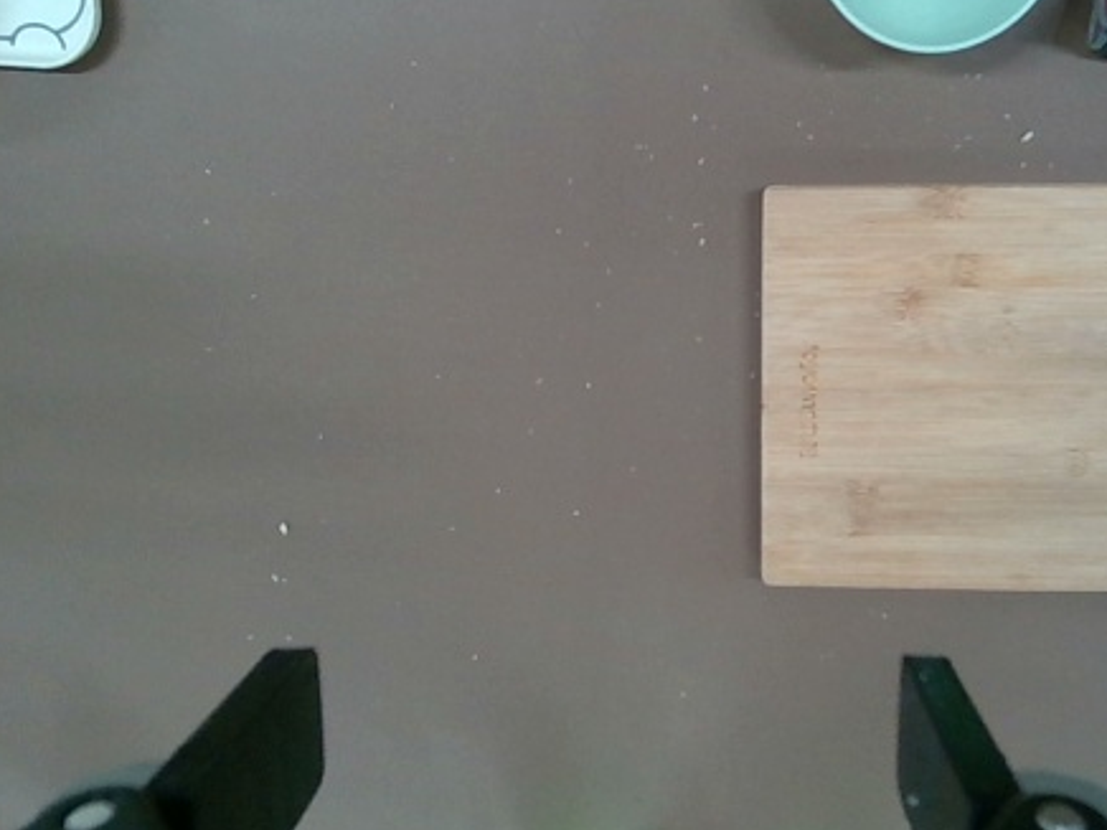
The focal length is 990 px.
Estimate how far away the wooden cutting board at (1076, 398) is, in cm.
57.8
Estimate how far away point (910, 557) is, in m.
0.576
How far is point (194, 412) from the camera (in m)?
0.603
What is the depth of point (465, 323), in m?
0.575
